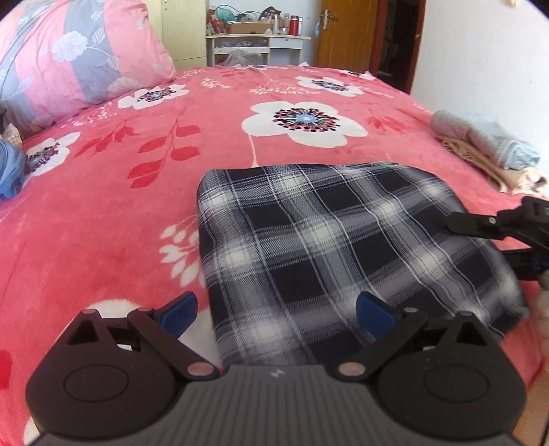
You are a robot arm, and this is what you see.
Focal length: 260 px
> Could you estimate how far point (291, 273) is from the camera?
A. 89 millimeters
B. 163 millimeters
B
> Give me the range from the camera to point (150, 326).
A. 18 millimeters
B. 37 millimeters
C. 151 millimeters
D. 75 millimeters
D
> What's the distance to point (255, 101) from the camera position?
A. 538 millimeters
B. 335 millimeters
A
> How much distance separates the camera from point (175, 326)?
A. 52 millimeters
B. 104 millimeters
B
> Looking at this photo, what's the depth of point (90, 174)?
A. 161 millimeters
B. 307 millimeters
B
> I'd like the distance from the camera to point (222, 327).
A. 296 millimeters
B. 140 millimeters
B
